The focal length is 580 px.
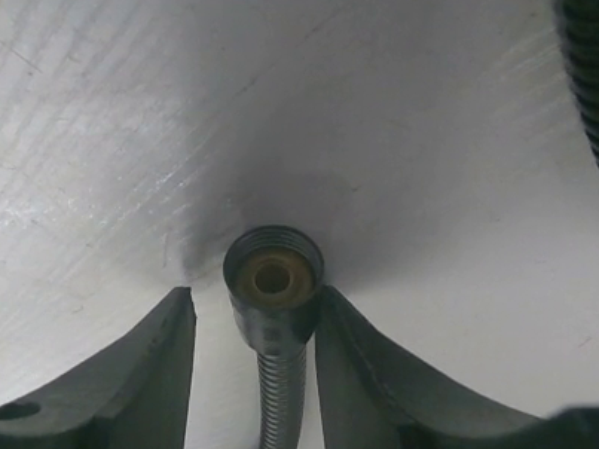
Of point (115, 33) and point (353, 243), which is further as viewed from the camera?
point (353, 243)

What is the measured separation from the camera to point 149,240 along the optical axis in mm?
138

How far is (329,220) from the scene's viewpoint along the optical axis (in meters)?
0.130

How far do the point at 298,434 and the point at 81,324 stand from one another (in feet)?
0.267

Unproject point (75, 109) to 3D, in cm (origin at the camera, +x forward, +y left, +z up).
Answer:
(10.7, 4.3, 2.2)

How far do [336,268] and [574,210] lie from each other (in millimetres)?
54

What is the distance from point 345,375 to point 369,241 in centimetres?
4.6

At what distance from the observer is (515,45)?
9.5 cm

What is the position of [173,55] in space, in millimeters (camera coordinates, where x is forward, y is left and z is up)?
(98, 22, 29)

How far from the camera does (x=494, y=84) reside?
0.101 meters

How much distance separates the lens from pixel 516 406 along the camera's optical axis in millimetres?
201

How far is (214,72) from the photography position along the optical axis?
3.95 inches

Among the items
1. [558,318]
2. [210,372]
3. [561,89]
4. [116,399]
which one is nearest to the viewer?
[116,399]

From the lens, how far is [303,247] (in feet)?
0.432

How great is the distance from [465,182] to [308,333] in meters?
0.054

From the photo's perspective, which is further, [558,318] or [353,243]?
[558,318]

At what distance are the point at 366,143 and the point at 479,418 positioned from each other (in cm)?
5.8

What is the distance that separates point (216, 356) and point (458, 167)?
0.101m

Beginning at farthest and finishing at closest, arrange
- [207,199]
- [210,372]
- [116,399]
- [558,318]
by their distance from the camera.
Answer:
1. [210,372]
2. [558,318]
3. [207,199]
4. [116,399]

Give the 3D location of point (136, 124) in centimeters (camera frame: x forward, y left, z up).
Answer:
(11.0, 3.2, 1.9)

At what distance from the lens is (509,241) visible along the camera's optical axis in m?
0.134

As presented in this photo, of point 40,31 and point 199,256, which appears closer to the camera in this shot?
point 40,31

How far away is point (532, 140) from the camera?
111 mm
